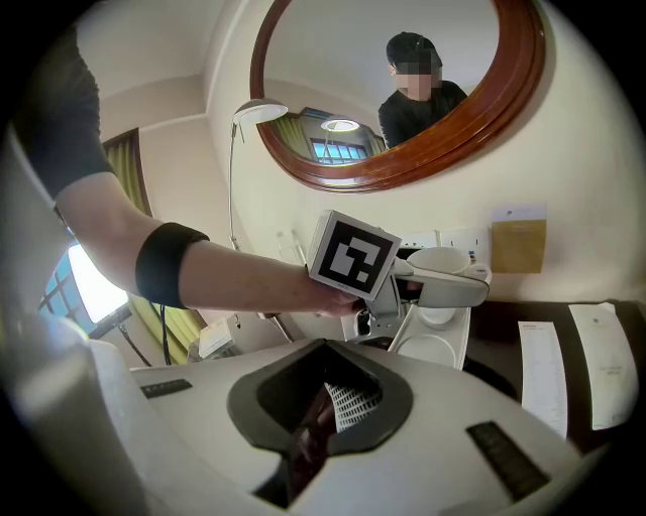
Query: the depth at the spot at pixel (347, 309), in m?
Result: Roughly 0.176m
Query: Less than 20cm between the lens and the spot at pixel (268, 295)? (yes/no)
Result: Yes
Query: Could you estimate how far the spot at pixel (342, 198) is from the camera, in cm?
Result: Roughly 36.9cm
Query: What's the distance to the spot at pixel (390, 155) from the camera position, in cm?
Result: Roughly 22.6cm
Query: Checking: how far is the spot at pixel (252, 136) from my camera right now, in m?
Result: Roughly 0.513m
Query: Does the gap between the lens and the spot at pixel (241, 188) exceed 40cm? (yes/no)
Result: Yes
